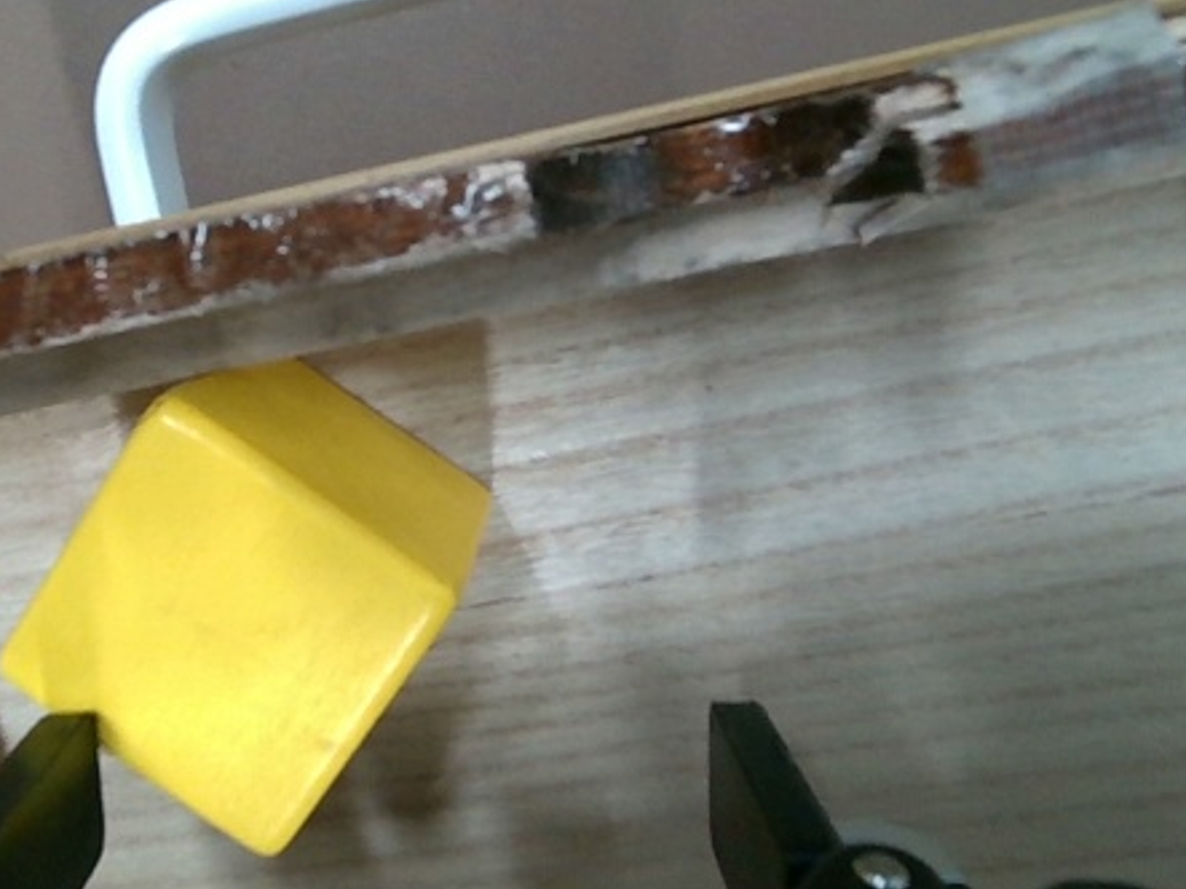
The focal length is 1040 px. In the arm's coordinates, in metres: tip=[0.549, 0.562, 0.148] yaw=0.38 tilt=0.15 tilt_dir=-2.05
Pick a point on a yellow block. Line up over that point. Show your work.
Yellow block: pixel (263, 569)
Going straight down, the gripper lands at: (429, 647)
Gap right in the picture ≈ -0.015 m
Gap up in the picture ≈ 0.035 m
Picture right, in the arm's axes = (cos(yaw), sin(yaw)) = (cos(0.38), sin(0.38)) = (0.929, 0.371)
Picture up, in the arm's axes = (-sin(yaw), cos(yaw)) = (-0.371, 0.929)
Move = gap right * picture right + gap up * picture up = -0.015 * (0.929, 0.371) + 0.035 * (-0.371, 0.929) = (-0.027, 0.027) m
Target = tip + move = (0.549, 0.562) + (-0.027, 0.027) = (0.522, 0.589) m
Distance to move = sqrt((-0.027)^2 + 0.027^2) = 0.038 m
Lined up to begin with (within 0.02 m)? 0.038 >= 0.02, so no
